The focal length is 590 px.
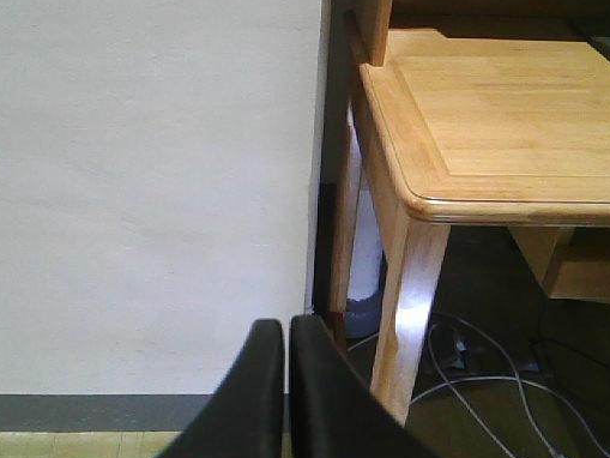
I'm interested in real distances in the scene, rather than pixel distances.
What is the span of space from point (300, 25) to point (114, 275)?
1.564 feet

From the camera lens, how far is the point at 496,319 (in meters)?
1.47

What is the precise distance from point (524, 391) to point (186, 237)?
83.6cm

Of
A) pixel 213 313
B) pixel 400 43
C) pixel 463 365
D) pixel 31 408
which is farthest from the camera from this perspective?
pixel 463 365

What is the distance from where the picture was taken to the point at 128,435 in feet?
3.69

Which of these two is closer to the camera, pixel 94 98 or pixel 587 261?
pixel 587 261

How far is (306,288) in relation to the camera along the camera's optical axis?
0.95 m

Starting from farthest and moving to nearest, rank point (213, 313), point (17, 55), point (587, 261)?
1. point (213, 313)
2. point (17, 55)
3. point (587, 261)

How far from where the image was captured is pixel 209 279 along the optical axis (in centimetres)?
92.5

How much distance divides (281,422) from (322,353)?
0.70 inches

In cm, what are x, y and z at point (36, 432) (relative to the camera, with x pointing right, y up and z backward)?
(-50.1, -37.9, -111.5)

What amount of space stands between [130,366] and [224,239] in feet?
1.08

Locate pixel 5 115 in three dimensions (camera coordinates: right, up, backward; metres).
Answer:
(-0.382, 0.145, -0.746)

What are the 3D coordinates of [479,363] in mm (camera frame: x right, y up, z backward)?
(388, -299, -1351)

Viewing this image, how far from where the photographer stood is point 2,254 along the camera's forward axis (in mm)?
879

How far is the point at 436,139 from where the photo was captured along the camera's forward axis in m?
0.59

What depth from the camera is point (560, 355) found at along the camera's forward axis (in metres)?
1.39

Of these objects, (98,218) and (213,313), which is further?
(213,313)

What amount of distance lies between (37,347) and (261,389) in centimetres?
102.7

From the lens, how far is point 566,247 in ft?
1.84

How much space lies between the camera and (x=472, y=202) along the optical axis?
502mm

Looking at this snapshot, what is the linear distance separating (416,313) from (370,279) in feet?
2.32

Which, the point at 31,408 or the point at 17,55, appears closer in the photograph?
the point at 17,55
